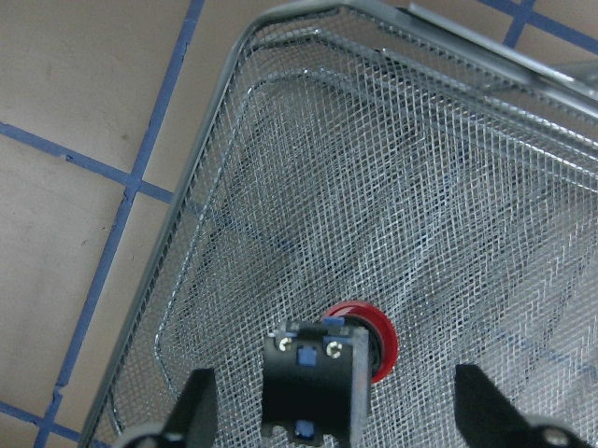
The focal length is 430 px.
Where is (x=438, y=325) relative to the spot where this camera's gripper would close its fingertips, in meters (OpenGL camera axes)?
(0.092, -0.020, -0.171)

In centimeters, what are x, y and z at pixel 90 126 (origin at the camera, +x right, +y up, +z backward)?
(-17.4, 7.7, -35.1)

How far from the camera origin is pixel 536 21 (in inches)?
13.00

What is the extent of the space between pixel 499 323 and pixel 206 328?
9.29 inches

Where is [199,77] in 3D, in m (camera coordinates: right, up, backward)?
(-0.083, 0.114, -0.344)

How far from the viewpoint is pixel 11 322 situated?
37.8cm

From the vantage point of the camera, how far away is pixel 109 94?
1.138ft

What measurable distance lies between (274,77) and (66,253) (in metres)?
0.230

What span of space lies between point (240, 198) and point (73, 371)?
0.220 metres

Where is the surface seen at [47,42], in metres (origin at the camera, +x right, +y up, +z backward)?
(-0.205, 0.143, -0.342)

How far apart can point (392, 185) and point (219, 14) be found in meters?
0.189

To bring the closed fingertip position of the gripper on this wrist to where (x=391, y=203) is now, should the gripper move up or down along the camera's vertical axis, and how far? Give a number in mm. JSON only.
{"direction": "up", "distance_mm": 74}

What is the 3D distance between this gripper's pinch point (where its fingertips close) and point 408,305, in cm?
18.6

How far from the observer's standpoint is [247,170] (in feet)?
1.145

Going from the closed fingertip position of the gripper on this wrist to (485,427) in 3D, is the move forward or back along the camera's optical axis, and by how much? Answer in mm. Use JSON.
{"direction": "back", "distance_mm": 38}

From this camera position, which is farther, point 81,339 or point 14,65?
point 81,339

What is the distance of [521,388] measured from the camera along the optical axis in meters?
0.338

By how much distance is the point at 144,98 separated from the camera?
347mm

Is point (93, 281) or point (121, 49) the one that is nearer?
point (121, 49)

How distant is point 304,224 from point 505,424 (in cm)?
24.6

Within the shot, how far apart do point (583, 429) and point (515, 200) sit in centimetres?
19.8

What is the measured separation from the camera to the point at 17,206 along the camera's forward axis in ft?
1.189

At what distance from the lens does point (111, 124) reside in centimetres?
35.1

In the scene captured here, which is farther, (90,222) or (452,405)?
(90,222)

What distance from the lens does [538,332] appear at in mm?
332
